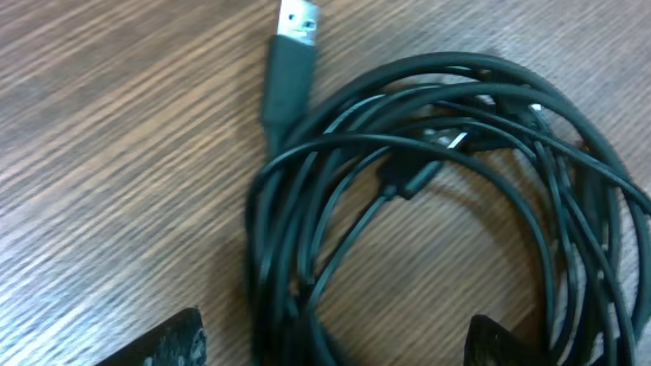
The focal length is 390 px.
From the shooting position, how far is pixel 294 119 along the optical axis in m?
0.115

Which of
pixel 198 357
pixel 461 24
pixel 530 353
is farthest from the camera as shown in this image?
pixel 461 24

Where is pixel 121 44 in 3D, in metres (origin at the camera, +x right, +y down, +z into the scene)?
(-0.059, -0.040, 0.114)

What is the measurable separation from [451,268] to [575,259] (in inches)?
1.91

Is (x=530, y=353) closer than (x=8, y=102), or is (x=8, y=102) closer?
(x=530, y=353)

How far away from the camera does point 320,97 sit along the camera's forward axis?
0.409ft

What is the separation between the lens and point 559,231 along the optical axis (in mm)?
127

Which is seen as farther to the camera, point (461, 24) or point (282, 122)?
point (461, 24)

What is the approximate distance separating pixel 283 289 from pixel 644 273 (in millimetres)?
116

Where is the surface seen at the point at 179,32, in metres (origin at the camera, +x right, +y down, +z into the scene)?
(-0.044, -0.045, 0.118)

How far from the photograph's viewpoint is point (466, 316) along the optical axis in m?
0.125

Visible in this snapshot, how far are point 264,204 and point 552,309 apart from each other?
0.342 feet

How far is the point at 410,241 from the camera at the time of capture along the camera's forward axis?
0.124 metres

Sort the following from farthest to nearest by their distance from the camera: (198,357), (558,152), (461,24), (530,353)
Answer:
(461,24) → (558,152) → (198,357) → (530,353)

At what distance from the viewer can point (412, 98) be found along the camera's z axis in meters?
0.111

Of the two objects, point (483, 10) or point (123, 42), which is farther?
point (483, 10)

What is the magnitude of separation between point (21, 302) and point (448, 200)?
0.126 metres

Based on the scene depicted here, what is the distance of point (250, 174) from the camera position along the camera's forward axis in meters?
0.117

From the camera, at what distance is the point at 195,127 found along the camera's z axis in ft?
0.379

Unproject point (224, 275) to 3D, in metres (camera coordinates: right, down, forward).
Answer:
(-0.029, 0.027, 0.111)

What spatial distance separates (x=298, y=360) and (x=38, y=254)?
0.245 ft

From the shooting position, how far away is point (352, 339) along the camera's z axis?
4.57 inches

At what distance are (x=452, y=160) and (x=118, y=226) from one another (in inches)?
3.79
